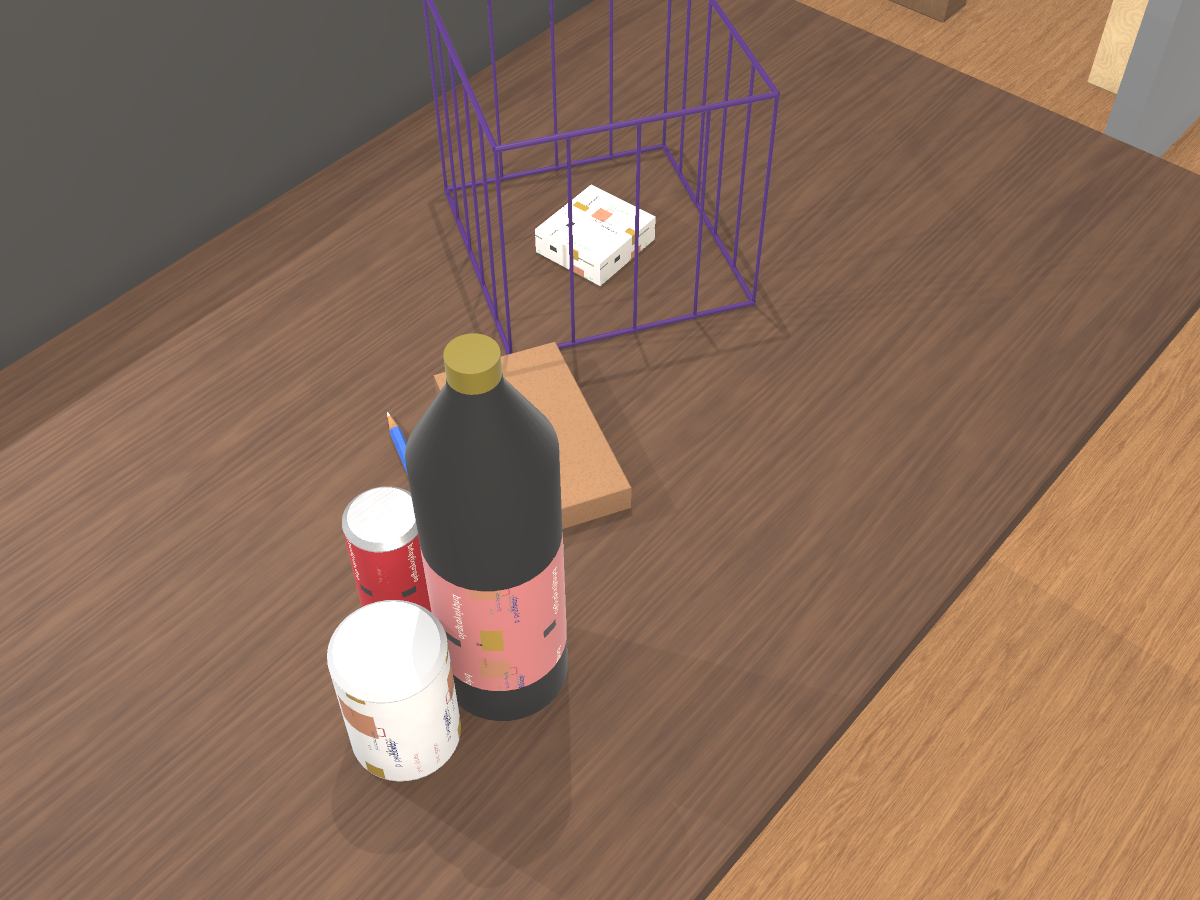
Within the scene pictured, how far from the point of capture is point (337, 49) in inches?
48.87

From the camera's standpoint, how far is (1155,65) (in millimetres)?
2435

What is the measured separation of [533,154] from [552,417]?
37.4 cm

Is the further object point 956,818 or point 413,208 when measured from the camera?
point 956,818

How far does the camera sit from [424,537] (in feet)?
2.58

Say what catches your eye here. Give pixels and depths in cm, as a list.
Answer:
- can (395,689): 80.5 cm
- bottle (491,534): 75.4 cm

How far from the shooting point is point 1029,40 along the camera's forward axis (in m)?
3.10

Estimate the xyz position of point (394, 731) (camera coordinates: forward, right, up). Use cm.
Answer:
(83.0, -12.7, -17.4)

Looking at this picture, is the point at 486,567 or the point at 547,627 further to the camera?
the point at 547,627

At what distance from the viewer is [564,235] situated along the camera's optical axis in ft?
3.93

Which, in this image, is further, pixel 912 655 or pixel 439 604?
pixel 912 655

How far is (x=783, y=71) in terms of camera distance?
1412 millimetres

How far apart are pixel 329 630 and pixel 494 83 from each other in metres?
0.53

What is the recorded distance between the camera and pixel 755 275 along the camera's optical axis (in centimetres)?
115.3

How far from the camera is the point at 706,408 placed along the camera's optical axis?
1101 millimetres

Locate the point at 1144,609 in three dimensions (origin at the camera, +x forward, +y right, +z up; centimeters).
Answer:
(208.0, 84.4, -24.7)

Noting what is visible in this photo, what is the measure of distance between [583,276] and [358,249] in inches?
8.28

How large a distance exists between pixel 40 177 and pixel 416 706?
21.95 inches
